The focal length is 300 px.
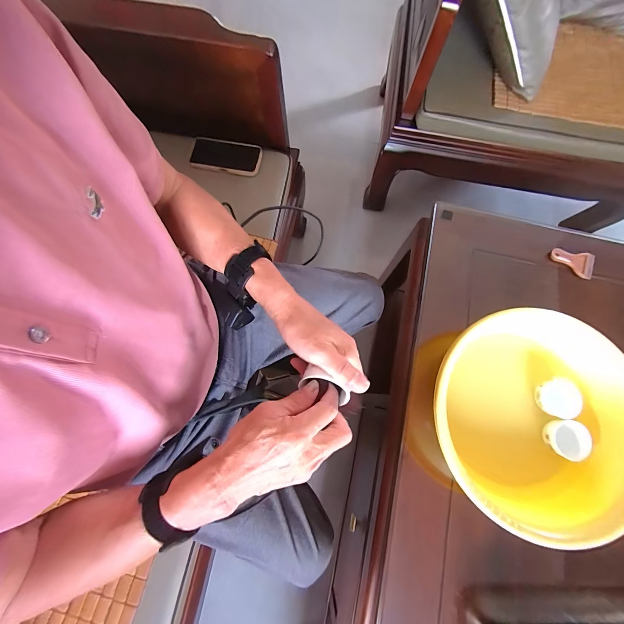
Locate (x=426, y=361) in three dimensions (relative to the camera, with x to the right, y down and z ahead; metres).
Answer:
(0.221, 0.096, 0.567)

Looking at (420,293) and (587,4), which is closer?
(420,293)

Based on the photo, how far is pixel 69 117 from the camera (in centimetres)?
21.0

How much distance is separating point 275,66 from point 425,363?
626 mm

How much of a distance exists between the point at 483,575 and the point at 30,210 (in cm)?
71.2

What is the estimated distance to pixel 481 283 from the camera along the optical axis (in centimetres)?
55.1

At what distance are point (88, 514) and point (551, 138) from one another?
3.899ft

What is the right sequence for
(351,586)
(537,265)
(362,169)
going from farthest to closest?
(362,169)
(351,586)
(537,265)

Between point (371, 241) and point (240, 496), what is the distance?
3.539 feet

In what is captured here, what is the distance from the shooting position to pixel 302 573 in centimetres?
48.3

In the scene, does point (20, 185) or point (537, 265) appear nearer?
point (20, 185)

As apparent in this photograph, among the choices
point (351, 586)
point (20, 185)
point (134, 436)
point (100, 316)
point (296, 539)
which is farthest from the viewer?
point (351, 586)

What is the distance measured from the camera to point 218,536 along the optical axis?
1.527 ft

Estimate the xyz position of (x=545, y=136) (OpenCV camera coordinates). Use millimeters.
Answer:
(618, -466, 782)

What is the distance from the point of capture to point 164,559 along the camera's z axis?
0.587m

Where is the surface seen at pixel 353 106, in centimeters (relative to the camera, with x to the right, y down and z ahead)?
(17.7, -88.1, 126.6)

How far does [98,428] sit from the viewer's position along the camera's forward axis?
10.47 inches

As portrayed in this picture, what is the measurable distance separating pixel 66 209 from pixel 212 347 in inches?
8.98

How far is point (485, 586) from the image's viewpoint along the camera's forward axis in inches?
18.10

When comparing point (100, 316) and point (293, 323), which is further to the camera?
point (293, 323)

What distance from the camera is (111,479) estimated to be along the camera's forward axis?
0.338 meters

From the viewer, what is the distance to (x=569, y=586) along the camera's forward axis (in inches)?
17.55

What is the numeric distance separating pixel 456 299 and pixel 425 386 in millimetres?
175
